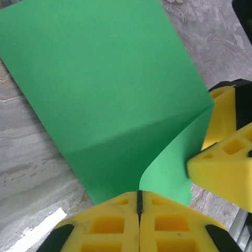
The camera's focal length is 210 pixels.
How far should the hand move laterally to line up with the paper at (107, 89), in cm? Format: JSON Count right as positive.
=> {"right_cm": -1.7}
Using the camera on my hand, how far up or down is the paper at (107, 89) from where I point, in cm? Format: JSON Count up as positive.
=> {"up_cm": 4.2}
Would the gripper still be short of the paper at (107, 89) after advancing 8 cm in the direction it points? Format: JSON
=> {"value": false}
